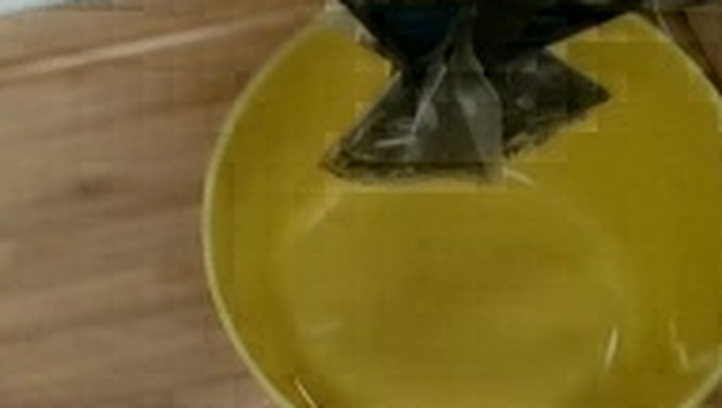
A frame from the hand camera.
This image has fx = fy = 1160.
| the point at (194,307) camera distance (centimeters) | 31 |
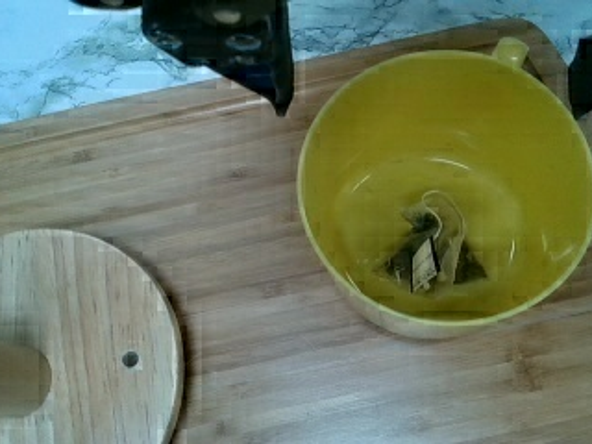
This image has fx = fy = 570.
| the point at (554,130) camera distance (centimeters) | 22 |
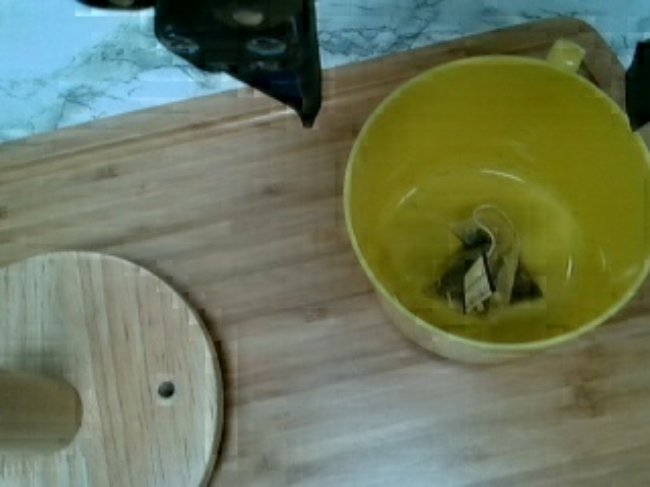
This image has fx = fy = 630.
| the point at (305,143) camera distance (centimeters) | 33 |
